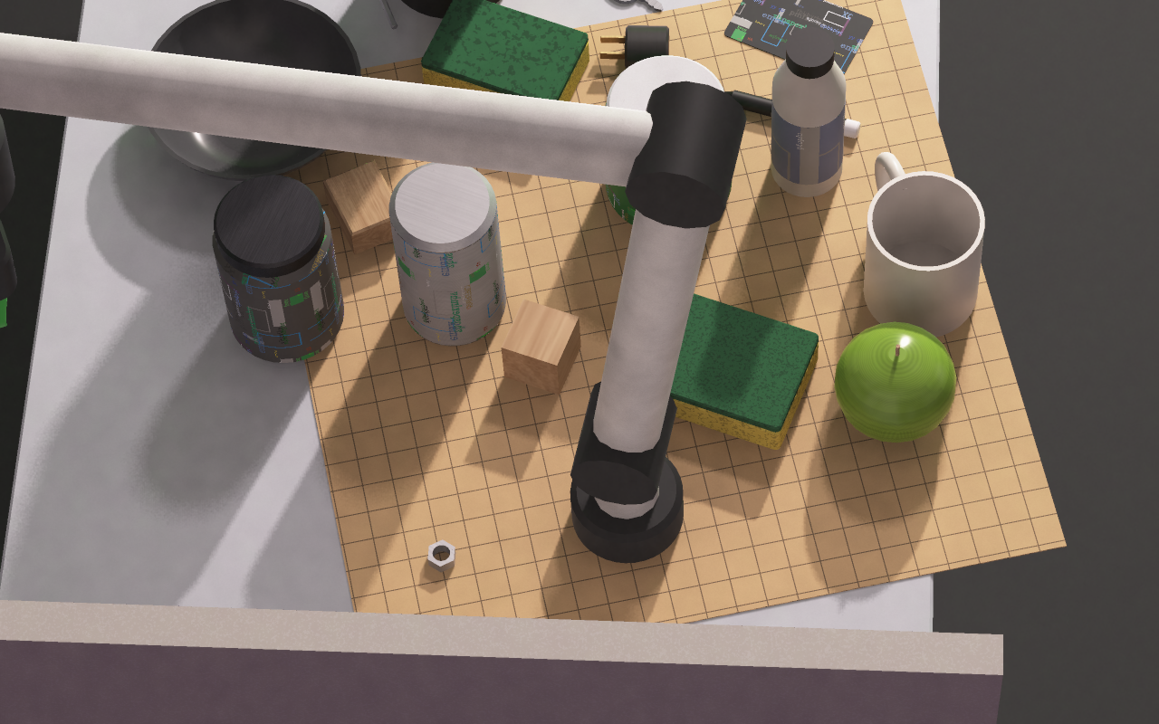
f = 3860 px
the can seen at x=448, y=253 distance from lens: 235 cm
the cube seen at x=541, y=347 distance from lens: 241 cm
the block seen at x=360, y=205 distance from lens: 248 cm
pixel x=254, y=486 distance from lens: 241 cm
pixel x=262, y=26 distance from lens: 255 cm
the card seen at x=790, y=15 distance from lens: 257 cm
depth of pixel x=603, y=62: 256 cm
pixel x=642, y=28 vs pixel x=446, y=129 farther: Pixel x=642, y=28
